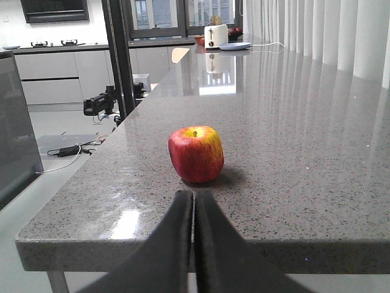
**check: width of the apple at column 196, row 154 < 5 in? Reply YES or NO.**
YES

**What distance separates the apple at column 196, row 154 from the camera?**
35.7 cm

